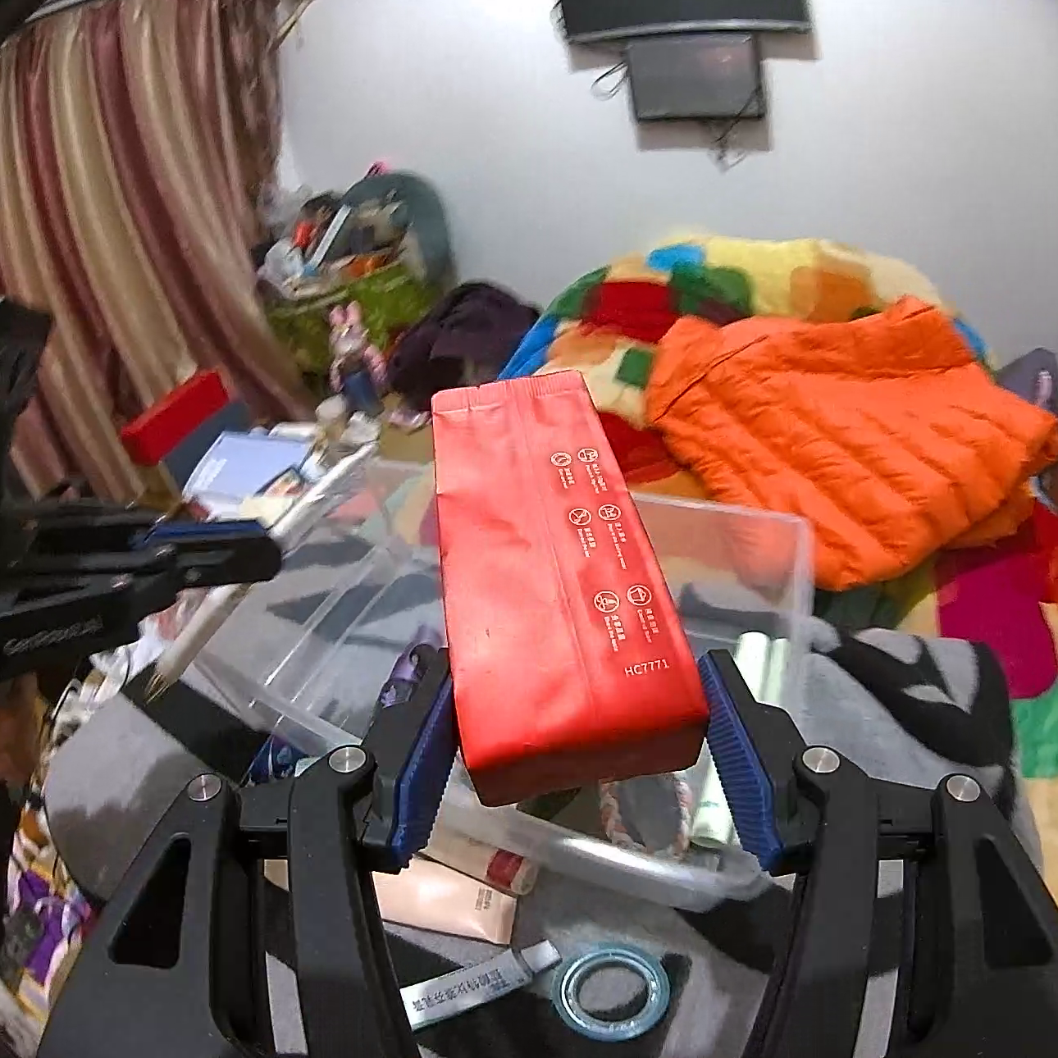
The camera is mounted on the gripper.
Which sits in front relative to the camera, the pink tube or the orange jacket?
Answer: The closer one is the pink tube.
i wonder if the long red pouch is wider than 4 cm
Answer: Yes.
Where along the depth axis is the long red pouch, counting from the camera, in cm?
Answer: The camera is 11.9 cm from the long red pouch.
